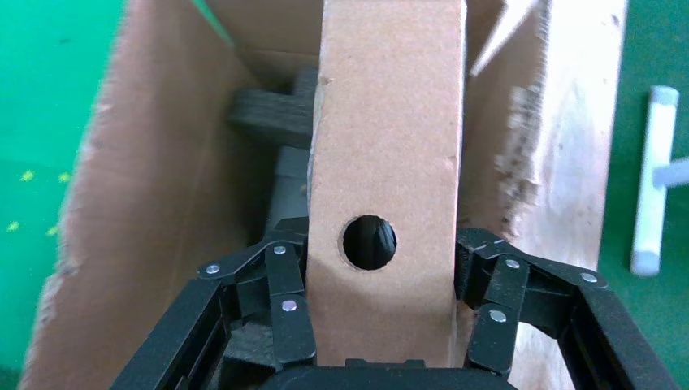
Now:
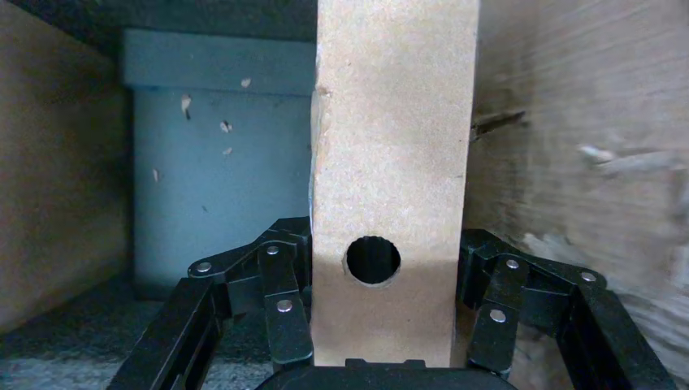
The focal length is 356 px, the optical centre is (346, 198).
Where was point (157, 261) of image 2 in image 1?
hidden
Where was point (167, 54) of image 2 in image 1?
[283, 156]
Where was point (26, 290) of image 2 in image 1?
[182, 273]
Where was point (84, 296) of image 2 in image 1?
hidden
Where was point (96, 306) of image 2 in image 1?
hidden
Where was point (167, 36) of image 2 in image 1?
[285, 146]
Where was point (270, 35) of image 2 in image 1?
hidden
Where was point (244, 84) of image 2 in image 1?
hidden
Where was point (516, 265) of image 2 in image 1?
on the gripper
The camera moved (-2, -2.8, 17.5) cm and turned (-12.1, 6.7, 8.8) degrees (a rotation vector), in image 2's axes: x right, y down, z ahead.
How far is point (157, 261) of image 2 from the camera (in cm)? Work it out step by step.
Match in image 1: hidden, so can't triangulate
Depth ≈ 29.8 cm
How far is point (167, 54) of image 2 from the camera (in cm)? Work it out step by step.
Match in image 1: (283, 156)
Lens distortion: small
With the camera's turn undone = (283, 156) rotated by (12.1, -6.7, -8.8) degrees = (223, 89)
Parallax in x = 223 − 167 = 56 px
Pixels from centre = 223 − 346 = -123 px
Depth = (focal length × move right − pixels from centre × move ahead) / parallax = (356 × (-2) − (-123) × 17.5) / 56 = (-712 − (-2152.5)) / 56 = 1440.5 / 56 = 25.7 cm
